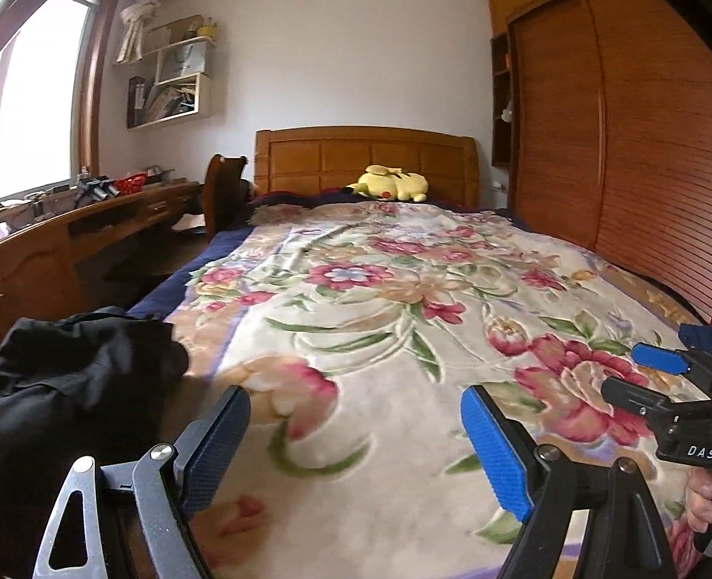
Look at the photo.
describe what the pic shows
A bedroom seen from a gripper camera, with a flower-patterned cover on a wooden bed, a yellow plush by the headboard, a desk under the window on the left and a wooden wardrobe on the right.
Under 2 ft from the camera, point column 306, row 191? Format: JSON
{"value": false}
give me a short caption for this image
Gripper facing a bed in a bedroom
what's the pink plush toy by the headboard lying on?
The bed, but the plush is yellow
